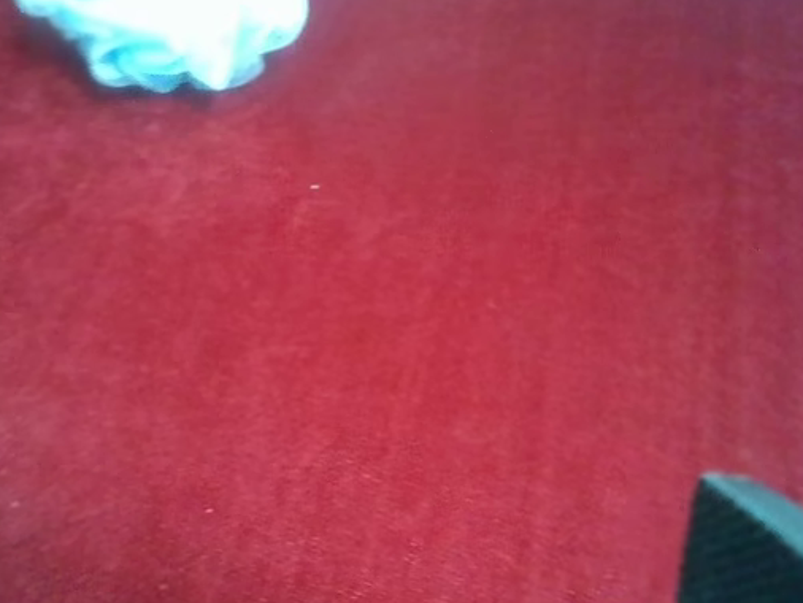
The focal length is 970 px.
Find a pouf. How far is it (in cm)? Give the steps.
Position in the image: (162, 10)
Edges: (51, 23), (305, 23)
Size in pixels = 305 - 51 = 254 px
Actual size ≈ 12.5 cm
Distance from the camera = focal length × actual size / size in pixels = 970 × 12.5 / 254 = 47.7 cm
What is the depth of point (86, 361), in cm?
42.7
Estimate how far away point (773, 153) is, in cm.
48.4
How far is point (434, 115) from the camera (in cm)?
50.3
